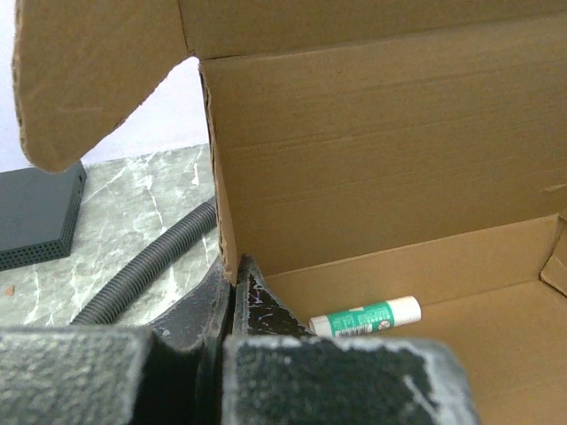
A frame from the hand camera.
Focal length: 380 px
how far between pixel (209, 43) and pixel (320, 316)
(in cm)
~22.3 cm

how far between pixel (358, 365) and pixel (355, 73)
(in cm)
~12.3 cm

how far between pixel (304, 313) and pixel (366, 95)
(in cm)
~18.4 cm

